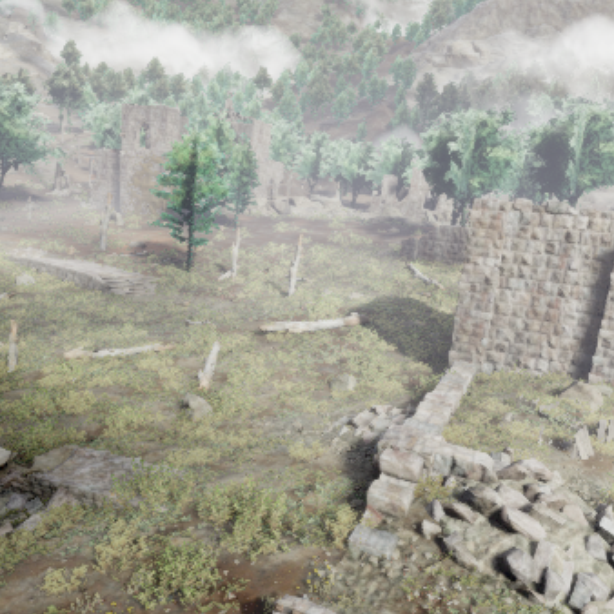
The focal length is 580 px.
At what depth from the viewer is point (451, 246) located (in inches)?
1686

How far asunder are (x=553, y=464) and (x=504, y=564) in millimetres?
4757

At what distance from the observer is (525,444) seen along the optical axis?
1481cm

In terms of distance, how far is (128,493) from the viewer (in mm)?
12662

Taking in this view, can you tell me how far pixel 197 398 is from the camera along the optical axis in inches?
724

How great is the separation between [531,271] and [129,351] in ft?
51.1

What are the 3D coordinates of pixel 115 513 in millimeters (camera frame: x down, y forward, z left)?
(4446, 12387, 4063)

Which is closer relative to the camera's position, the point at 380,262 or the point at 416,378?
the point at 416,378

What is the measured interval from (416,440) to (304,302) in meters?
18.3

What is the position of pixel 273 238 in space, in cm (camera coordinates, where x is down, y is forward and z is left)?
(-590, 5299, 283)

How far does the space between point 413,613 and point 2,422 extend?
1363 cm

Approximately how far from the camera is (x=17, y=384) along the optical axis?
20756 mm

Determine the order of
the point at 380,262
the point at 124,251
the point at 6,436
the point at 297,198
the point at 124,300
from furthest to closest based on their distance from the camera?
the point at 297,198
the point at 124,251
the point at 380,262
the point at 124,300
the point at 6,436

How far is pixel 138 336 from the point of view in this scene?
85.9ft

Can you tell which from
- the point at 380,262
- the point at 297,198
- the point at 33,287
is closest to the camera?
the point at 33,287

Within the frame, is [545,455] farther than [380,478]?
Yes

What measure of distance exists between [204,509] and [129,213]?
53.6 metres

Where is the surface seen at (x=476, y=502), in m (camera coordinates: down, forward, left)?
(4.00, 11.38, -3.48)

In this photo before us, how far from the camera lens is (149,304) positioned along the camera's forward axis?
3408 cm

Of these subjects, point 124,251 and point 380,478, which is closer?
point 380,478

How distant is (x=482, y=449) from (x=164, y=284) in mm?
28579

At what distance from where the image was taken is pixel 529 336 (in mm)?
21109

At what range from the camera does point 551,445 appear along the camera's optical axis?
14982mm
